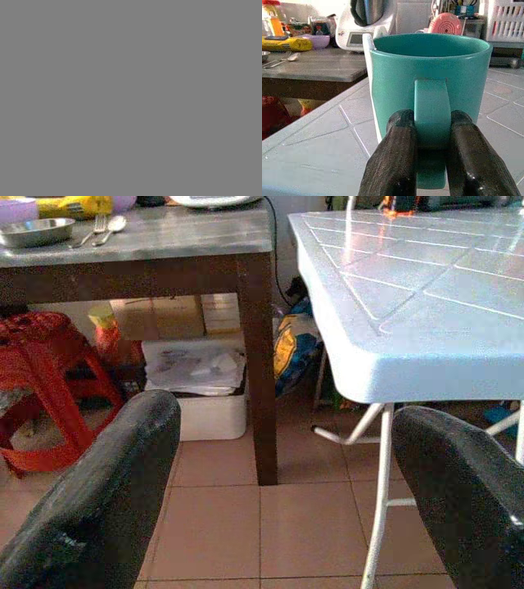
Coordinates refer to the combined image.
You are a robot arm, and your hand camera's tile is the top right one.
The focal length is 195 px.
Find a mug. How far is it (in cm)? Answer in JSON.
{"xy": [428, 86], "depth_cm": 9.3}
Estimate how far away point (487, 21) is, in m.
0.77
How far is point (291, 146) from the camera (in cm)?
25.0
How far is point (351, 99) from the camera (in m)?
0.41
